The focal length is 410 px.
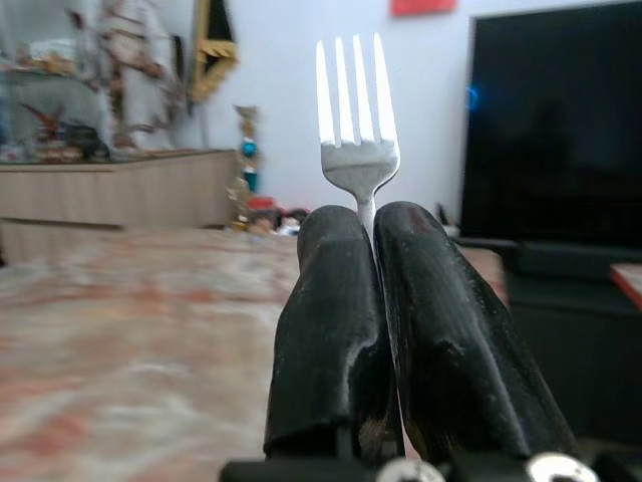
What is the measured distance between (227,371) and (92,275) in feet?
1.594

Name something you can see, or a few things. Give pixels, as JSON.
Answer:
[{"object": "wooden cabinet", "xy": [121, 192]}, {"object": "dark screen", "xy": [552, 121]}]

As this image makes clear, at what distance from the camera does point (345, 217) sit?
89mm

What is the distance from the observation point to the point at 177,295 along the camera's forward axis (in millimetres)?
597

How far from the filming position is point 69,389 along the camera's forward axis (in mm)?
381

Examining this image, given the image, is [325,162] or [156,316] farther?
[156,316]

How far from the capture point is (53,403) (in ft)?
1.189

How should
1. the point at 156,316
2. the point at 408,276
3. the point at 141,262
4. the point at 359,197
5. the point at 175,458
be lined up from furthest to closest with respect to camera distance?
the point at 141,262, the point at 156,316, the point at 175,458, the point at 359,197, the point at 408,276

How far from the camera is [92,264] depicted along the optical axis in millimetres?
799

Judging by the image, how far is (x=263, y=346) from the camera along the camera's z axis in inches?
17.63

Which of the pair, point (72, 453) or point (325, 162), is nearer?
point (325, 162)

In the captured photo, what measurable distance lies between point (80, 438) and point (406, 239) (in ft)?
1.163

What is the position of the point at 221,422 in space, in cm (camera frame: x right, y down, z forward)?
(-8.1, 15.1, 33.1)

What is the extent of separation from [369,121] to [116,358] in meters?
0.426

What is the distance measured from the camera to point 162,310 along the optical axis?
0.545 m

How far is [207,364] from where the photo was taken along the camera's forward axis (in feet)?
1.368

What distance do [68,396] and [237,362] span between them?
0.505ft

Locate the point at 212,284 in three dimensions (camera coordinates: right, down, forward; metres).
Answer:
(-0.171, 0.074, 0.642)
